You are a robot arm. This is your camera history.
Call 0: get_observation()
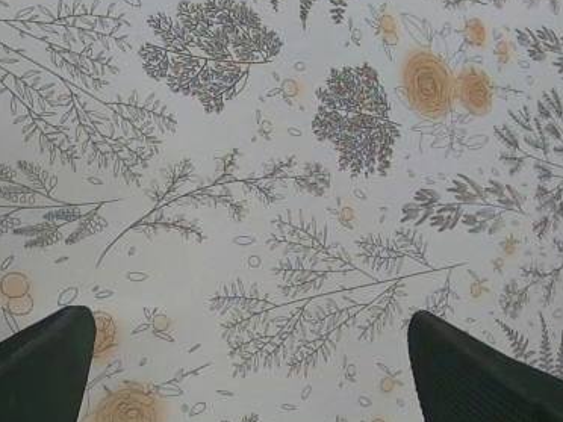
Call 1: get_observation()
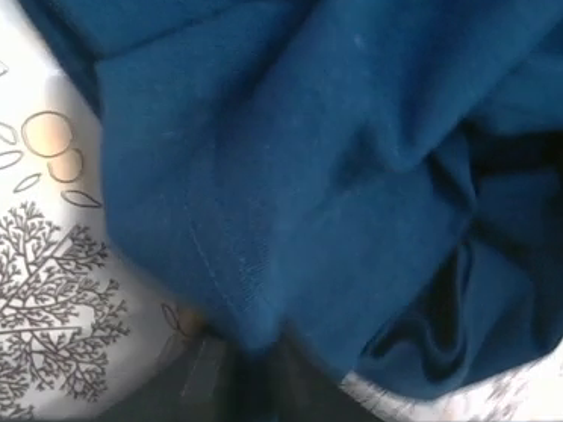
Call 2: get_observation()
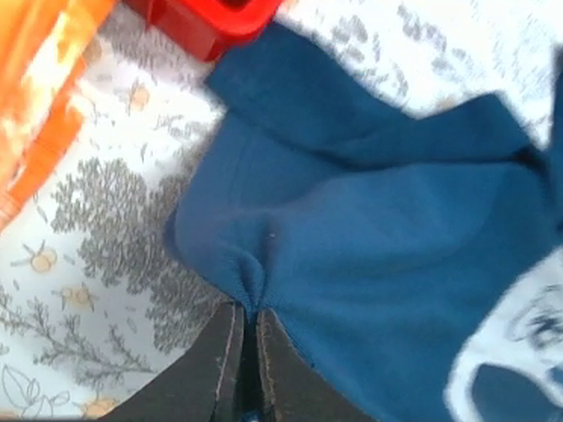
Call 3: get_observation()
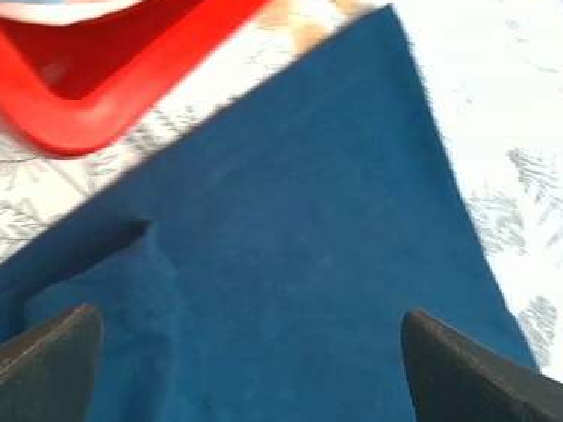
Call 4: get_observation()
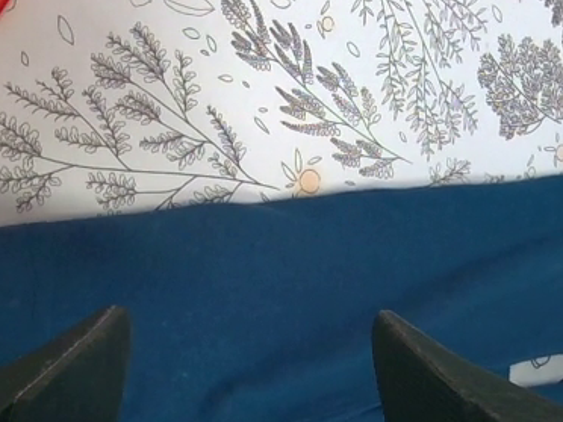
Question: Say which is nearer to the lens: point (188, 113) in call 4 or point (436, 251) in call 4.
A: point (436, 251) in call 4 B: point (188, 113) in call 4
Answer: B: point (188, 113) in call 4

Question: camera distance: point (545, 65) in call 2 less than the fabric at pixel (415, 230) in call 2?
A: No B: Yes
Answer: A: No

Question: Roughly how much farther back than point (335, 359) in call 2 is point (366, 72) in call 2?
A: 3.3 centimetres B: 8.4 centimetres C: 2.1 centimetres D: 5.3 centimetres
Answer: B: 8.4 centimetres

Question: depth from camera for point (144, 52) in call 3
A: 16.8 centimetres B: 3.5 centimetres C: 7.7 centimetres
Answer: A: 16.8 centimetres

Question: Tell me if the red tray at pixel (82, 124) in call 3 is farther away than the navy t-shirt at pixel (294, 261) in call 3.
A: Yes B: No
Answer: B: No

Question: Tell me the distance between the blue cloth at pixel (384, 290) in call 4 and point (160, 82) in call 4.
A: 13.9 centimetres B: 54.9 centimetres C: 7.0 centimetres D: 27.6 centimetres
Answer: A: 13.9 centimetres

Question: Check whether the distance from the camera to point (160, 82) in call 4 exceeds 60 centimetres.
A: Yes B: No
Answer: B: No

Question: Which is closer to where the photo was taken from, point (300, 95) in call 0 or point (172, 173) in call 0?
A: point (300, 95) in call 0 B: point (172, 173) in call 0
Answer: B: point (172, 173) in call 0

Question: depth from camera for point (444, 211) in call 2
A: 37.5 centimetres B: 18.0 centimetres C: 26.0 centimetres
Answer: A: 37.5 centimetres

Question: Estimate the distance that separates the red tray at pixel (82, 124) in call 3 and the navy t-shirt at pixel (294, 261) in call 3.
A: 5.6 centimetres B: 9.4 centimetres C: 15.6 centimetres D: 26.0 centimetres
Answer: C: 15.6 centimetres

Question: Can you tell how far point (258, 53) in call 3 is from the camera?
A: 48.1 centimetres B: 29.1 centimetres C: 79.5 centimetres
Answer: B: 29.1 centimetres

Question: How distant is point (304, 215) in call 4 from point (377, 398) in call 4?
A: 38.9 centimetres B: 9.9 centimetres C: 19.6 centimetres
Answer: B: 9.9 centimetres

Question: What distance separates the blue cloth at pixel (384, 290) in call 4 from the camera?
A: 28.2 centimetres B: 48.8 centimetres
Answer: A: 28.2 centimetres

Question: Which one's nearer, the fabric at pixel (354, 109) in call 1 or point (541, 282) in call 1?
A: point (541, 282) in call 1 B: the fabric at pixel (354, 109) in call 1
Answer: B: the fabric at pixel (354, 109) in call 1

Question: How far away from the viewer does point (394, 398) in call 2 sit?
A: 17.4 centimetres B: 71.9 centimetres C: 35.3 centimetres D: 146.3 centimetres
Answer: C: 35.3 centimetres

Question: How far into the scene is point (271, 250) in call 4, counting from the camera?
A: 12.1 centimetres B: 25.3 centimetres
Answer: B: 25.3 centimetres

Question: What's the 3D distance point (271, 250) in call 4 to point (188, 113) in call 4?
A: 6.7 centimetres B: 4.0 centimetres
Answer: A: 6.7 centimetres

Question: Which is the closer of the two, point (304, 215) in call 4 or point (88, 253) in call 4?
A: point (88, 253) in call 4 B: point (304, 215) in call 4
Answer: A: point (88, 253) in call 4

